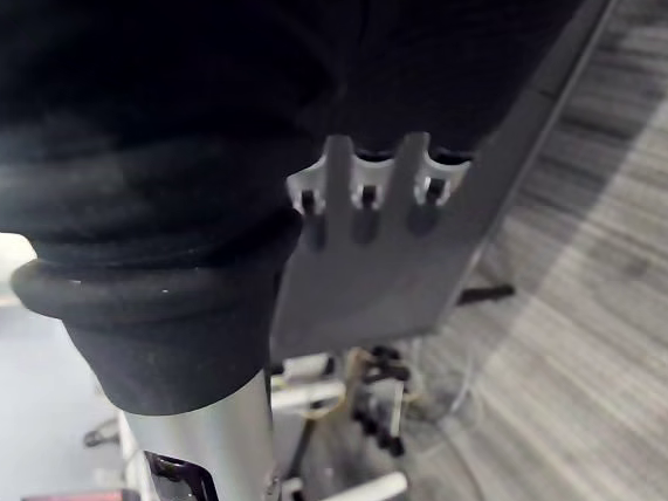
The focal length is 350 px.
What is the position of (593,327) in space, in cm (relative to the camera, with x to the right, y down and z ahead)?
(46.1, 13.7, 61.4)

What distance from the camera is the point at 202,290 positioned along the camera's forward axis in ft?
0.219

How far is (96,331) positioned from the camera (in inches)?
2.67

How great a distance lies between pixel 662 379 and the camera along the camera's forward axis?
52.8 cm

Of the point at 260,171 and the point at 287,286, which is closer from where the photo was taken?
the point at 260,171

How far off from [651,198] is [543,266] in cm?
19.8

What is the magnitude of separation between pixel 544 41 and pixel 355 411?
1214 mm

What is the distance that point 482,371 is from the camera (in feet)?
2.638

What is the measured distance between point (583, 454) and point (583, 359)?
178mm

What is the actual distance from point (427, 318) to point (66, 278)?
56.9 cm

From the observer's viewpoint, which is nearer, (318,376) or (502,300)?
(502,300)

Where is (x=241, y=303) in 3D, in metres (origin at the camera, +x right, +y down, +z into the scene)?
(-0.020, 0.011, 0.074)

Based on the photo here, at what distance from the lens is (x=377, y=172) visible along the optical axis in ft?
0.473

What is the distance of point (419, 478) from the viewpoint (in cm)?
97.5

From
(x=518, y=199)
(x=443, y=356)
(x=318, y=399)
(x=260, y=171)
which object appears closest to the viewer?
(x=260, y=171)

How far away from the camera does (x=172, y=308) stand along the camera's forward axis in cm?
6.5

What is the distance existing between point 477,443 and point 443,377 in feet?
0.544

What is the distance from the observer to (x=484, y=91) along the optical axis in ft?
0.297

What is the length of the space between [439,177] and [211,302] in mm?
102

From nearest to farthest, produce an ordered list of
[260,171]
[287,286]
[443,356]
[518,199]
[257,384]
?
1. [260,171]
2. [257,384]
3. [287,286]
4. [518,199]
5. [443,356]

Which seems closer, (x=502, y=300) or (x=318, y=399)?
(x=502, y=300)

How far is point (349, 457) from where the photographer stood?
1279mm

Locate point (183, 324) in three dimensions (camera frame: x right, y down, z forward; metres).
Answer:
(-0.030, 0.015, 0.069)
